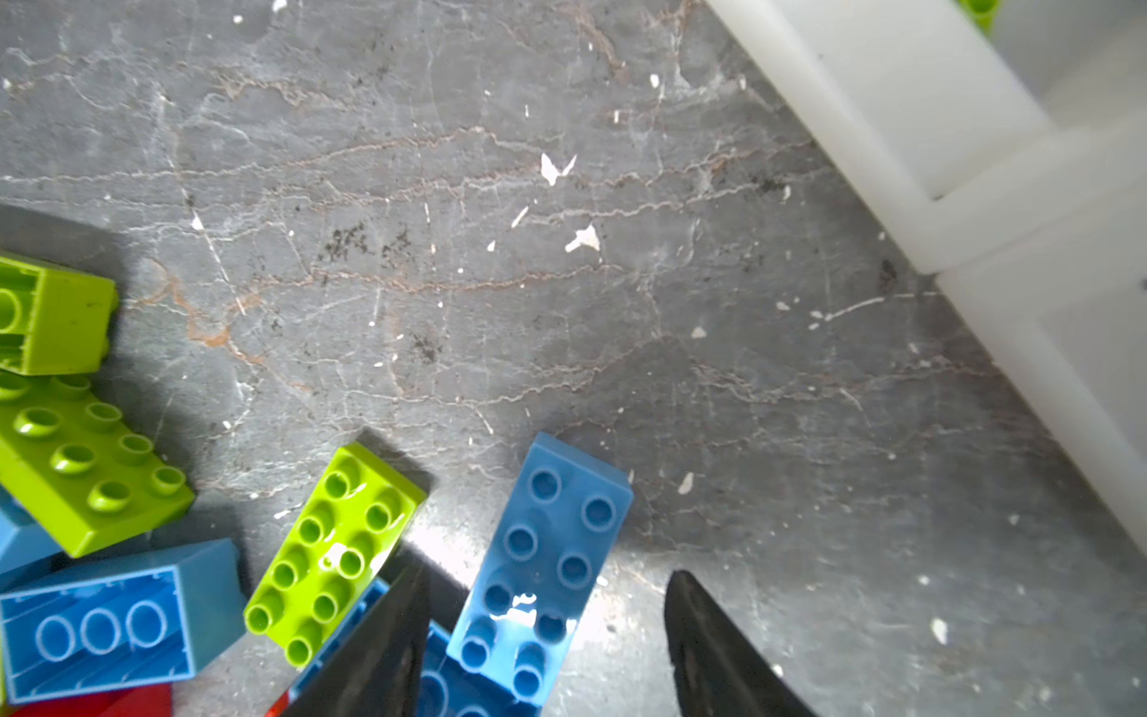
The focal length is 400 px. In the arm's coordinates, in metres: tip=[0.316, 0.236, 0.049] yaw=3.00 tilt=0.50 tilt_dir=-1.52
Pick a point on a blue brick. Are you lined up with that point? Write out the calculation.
Blue brick: pixel (571, 496)
Going straight down, the gripper lands at: (553, 553)
Offset right in the picture ≈ 0.005 m
Offset up in the picture ≈ 0.015 m
Picture right, in the arm's axes = (cos(yaw), sin(yaw)) = (cos(3.00), sin(3.00)) = (-0.990, 0.141)
Picture up, in the arm's axes = (-sin(yaw), cos(yaw)) = (-0.141, -0.990)
Move = offset right × picture right + offset up × picture up = 0.005 × (-0.990, 0.141) + 0.015 × (-0.141, -0.990) = (-0.007, -0.014) m
Target = tip + move = (0.316, 0.236) + (-0.007, -0.014) = (0.309, 0.222) m
Distance to move = √((-0.007)² + (-0.014)²) = 0.016 m
Lined up (within 0.02 m)? 0.016 < 0.02, so yes
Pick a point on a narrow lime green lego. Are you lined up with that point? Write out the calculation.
Narrow lime green lego: pixel (360, 506)
Going straight down, the gripper lands at: (553, 553)
Offset right in the picture ≈ -0.064 m
Offset up in the picture ≈ 0.008 m
Picture right, in the arm's axes = (cos(yaw), sin(yaw)) = (cos(3.00), sin(3.00)) = (-0.990, 0.141)
Picture up, in the arm's axes = (-sin(yaw), cos(yaw)) = (-0.141, -0.990)
Move = offset right × picture right + offset up × picture up = -0.064 × (-0.990, 0.141) + 0.008 × (-0.141, -0.990) = (0.062, -0.017) m
Target = tip + move = (0.316, 0.236) + (0.062, -0.017) = (0.378, 0.219) m
Distance to move = √(0.062² + (-0.017)²) = 0.064 m
Lined up (within 0.02 m)? 0.064 ≥ 0.02, so no
